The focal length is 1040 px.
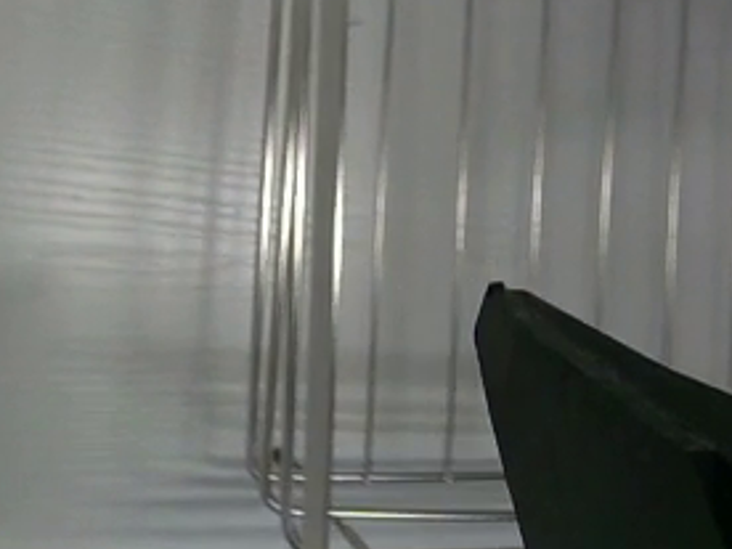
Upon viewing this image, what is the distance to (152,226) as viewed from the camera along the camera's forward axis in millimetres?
339

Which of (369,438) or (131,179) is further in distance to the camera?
(369,438)

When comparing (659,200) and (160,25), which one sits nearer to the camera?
(160,25)

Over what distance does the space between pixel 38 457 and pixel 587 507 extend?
250 mm

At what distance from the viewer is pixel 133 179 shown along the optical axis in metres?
0.335

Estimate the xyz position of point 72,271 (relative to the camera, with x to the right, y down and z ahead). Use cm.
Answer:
(-9.5, -0.1, 32.8)

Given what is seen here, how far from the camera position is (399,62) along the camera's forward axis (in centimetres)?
37.6

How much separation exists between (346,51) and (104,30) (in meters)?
0.085

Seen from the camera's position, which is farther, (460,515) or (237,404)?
(460,515)

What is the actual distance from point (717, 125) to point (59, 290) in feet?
0.891

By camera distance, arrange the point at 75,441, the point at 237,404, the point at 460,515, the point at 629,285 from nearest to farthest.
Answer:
1. the point at 75,441
2. the point at 237,404
3. the point at 460,515
4. the point at 629,285

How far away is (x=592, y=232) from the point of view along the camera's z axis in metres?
0.414

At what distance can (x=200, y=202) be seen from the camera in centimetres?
34.6

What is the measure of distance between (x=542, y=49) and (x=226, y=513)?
0.206 meters

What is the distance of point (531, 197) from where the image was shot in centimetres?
40.2

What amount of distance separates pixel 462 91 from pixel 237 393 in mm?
137

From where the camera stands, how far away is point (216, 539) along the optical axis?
35.4 cm

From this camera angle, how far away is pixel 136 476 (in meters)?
0.340

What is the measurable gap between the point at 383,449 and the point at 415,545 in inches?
1.45

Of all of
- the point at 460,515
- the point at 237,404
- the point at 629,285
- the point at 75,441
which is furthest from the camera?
the point at 629,285

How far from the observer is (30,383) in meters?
0.324

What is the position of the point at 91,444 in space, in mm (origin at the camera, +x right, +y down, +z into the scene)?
(-89, 55, 333)

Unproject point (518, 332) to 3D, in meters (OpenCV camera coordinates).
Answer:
(0.018, 0.007, 0.134)
